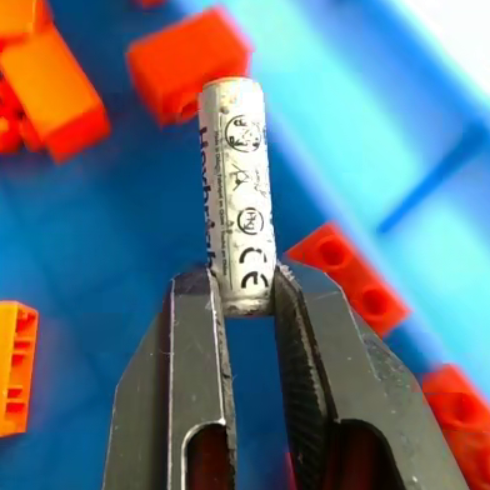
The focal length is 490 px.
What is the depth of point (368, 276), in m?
0.116
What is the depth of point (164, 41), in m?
0.142
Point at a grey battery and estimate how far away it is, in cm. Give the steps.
Pixel: (235, 190)
Edge pixels: (228, 78), (247, 315)
Size in the image = √((247 - 228)² + (315 - 78)²) = 238 px
Actual size ≈ 4.8 cm
Depth = focal length × actual size / size in the image = 490 × 4.8 / 238 = 9.9 cm
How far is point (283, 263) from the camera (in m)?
0.096
